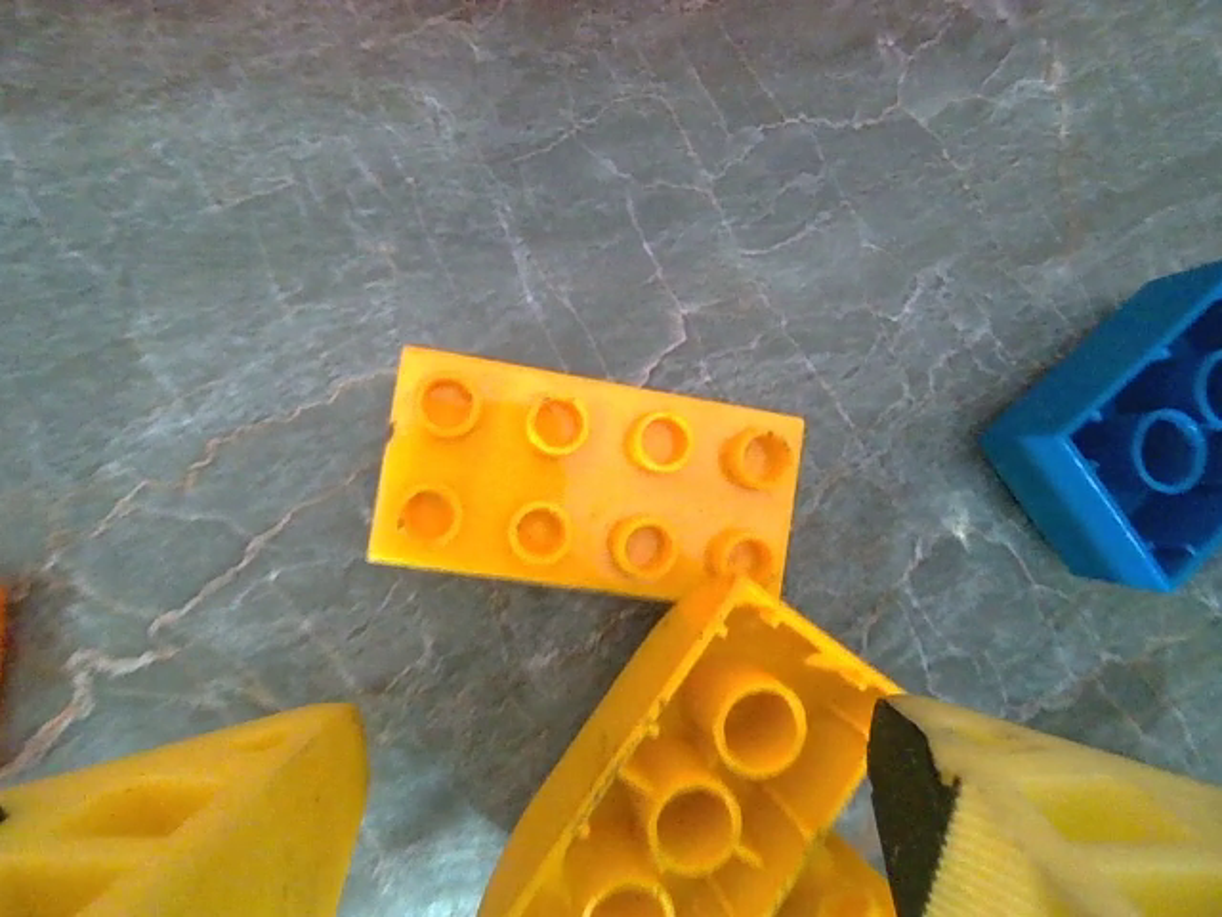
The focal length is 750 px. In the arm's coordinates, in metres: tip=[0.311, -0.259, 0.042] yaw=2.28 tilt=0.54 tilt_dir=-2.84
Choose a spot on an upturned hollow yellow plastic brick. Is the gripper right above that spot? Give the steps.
Upturned hollow yellow plastic brick: at (711, 774)
Where the gripper would land: (586, 702)
Error right in the picture ≈ 0.017 m
Error up in the picture ≈ -0.009 m
Picture right, in the arm's axes = (cos(yaw), sin(yaw)) = (cos(2.28), sin(2.28)) = (-0.651, 0.759)
Picture up, in the arm's axes = (-sin(yaw), cos(yaw)) = (-0.759, -0.651)
Move = error right × picture right + error up × picture up = 0.017 × (-0.651, 0.759) + (-0.009) × (-0.759, -0.651) = (-0.004, 0.019) m
Target = tip + move = (0.311, -0.259) + (-0.004, 0.019) = (0.307, -0.240) m
Length of the move = √((-0.004)² + 0.019²) = 0.019 m
Lined up (within 0.02 m)? 0.019 < 0.02, so yes
